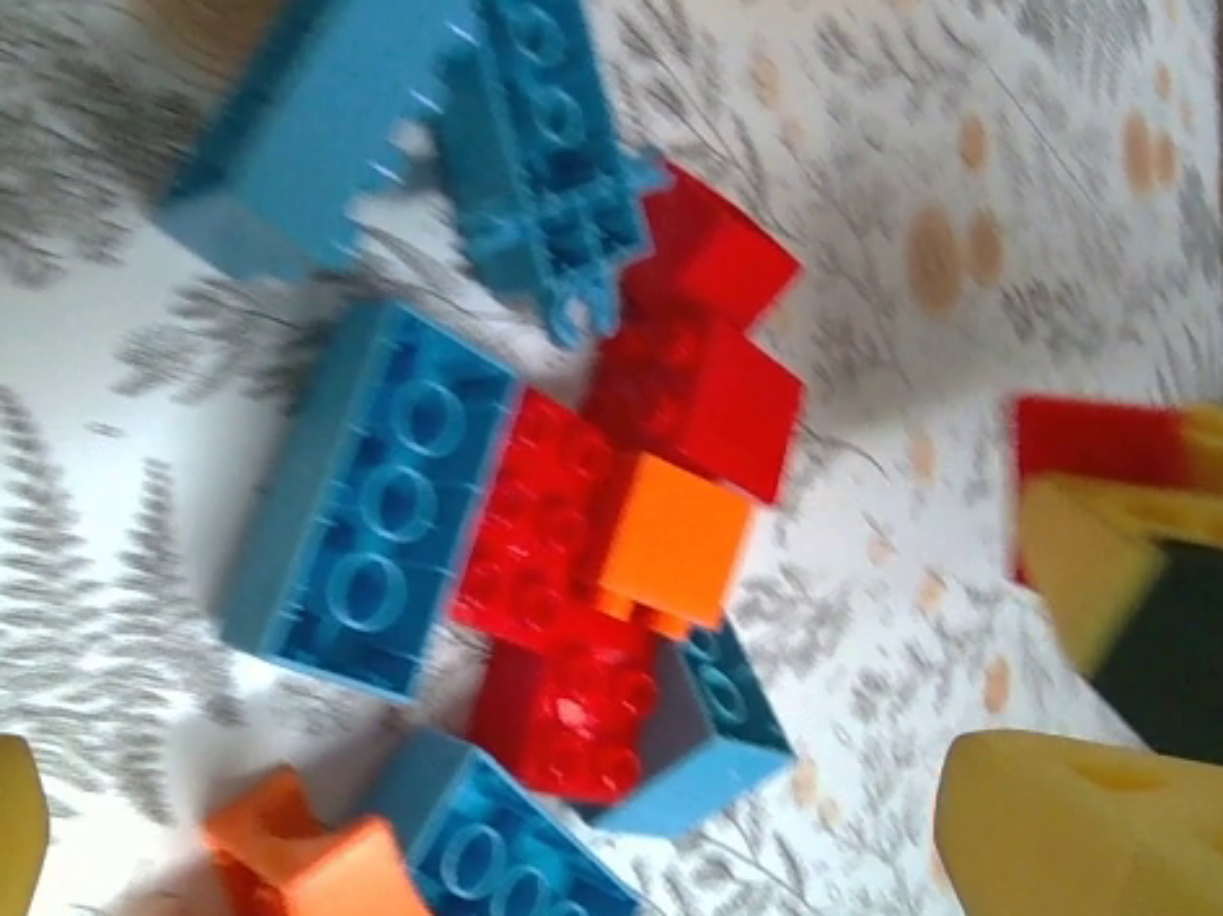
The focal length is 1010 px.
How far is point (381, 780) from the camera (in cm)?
19.6
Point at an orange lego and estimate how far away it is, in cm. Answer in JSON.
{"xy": [660, 560], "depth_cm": 20.7}
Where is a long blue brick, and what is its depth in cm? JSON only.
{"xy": [350, 60], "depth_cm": 15.9}
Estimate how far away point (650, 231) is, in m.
0.237
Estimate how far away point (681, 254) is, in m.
0.230
